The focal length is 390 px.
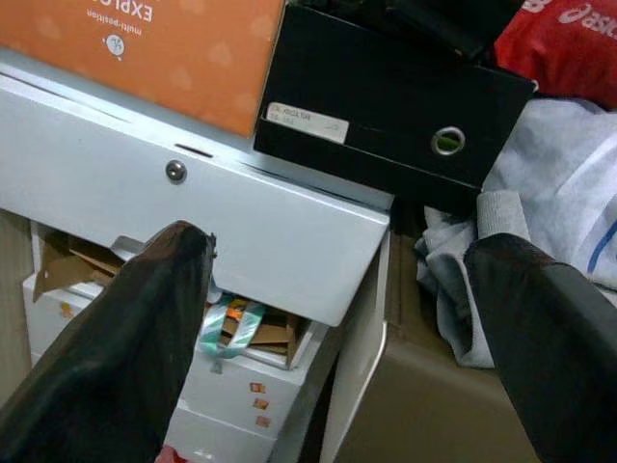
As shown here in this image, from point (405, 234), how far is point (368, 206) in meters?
0.049

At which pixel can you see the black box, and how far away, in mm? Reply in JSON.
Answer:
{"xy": [395, 96], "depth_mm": 294}

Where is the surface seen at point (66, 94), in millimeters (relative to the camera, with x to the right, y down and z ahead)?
(-232, -126, 370)

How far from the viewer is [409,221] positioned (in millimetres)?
393

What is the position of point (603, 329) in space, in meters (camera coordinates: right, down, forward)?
(0.045, 0.016, 0.060)

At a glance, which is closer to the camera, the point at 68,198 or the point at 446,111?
the point at 446,111

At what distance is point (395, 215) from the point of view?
1.273ft

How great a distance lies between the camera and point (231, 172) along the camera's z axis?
36.7 centimetres

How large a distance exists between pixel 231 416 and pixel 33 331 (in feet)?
1.050

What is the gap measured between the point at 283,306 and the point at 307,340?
9.3 centimetres

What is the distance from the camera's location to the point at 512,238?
92 mm

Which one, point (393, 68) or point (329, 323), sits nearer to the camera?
point (393, 68)

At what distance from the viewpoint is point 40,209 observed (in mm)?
438

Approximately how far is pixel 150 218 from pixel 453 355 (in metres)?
0.320

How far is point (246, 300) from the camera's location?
50.2cm

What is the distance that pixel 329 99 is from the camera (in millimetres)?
307

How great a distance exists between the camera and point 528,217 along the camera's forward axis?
0.318 m

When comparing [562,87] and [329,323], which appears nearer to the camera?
[562,87]
